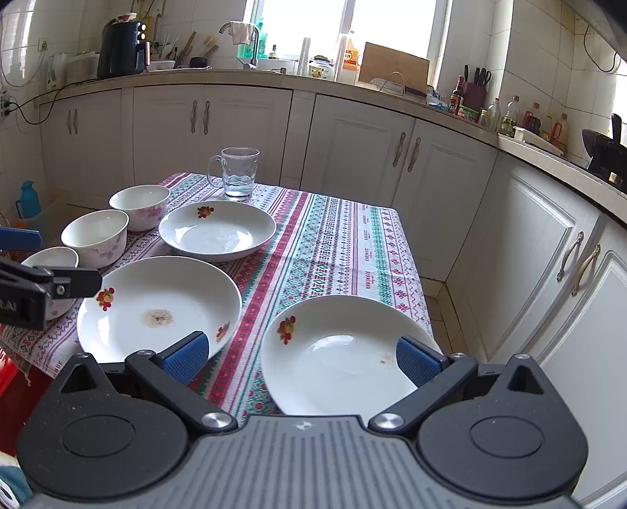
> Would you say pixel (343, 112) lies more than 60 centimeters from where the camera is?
yes
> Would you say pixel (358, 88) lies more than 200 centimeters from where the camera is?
no
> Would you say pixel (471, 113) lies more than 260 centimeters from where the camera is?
no
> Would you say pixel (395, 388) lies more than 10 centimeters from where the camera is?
yes
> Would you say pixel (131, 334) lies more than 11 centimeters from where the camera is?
yes
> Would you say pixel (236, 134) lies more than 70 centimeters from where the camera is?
yes
